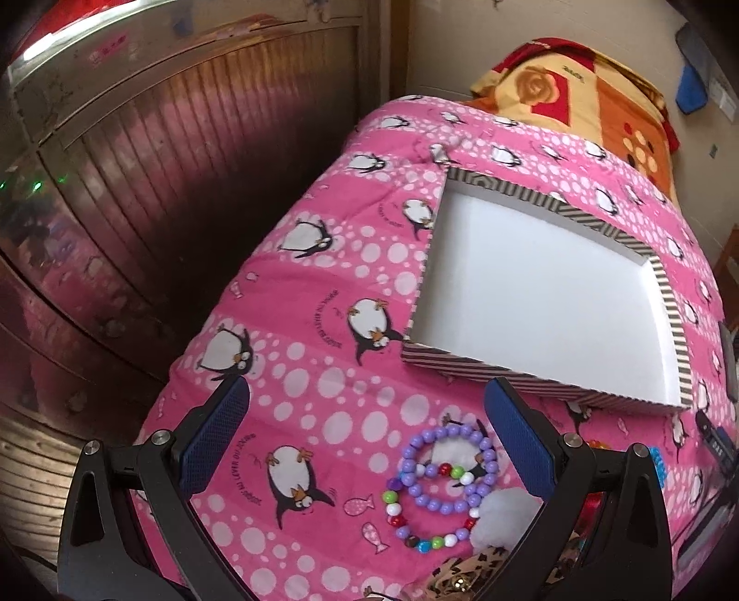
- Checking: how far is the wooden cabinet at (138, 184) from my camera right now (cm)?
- Estimated at 20.7 centimeters.
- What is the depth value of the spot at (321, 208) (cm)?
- The spot at (321, 208) sits about 29.2 centimeters away.
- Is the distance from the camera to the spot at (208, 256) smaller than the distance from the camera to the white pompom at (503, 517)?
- no
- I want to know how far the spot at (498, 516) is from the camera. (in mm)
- That's 118 millimeters.
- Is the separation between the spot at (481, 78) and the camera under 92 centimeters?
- yes
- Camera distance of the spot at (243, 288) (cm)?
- It's roughly 24.7 centimeters from the lens.
